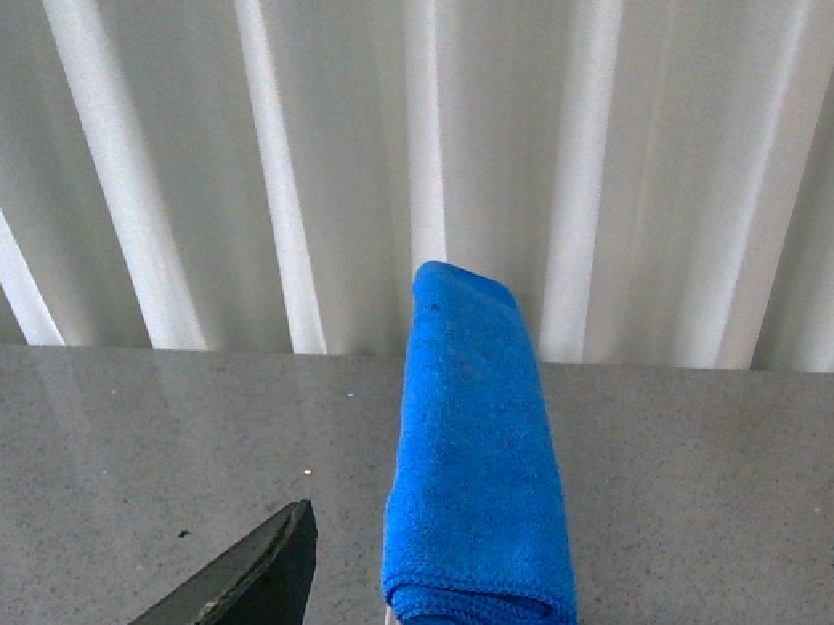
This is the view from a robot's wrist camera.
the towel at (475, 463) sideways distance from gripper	0.028m to the left
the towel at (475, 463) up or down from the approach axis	down
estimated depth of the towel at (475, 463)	0.349m
